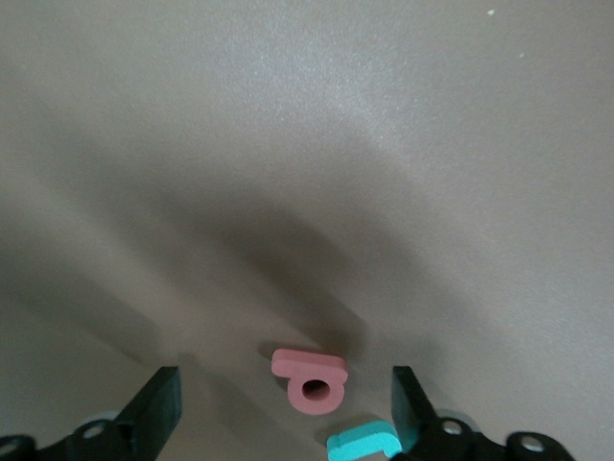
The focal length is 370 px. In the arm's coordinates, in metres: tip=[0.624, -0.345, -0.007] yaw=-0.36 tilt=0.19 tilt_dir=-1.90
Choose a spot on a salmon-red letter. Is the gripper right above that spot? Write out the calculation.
Salmon-red letter: at (309, 378)
Spot straight below the gripper: (286, 375)
Gap right in the picture ≈ 0.010 m
Gap up in the picture ≈ 0.003 m
Picture right, in the arm's axes = (cos(yaw), sin(yaw)) = (cos(-0.36), sin(-0.36)) = (0.936, -0.352)
Picture up, in the arm's axes = (-sin(yaw), cos(yaw)) = (0.352, 0.936)
Move = gap right × picture right + gap up × picture up = 0.010 × (0.936, -0.352) + 0.003 × (0.352, 0.936) = (0.010, -0.001) m
New position = tip + move = (0.624, -0.345) + (0.010, -0.001) = (0.634, -0.346) m
Distance to move = √(0.010² + (-0.001)²) = 0.010 m
Lined up (within 0.02 m)? 0.010 < 0.02, so yes
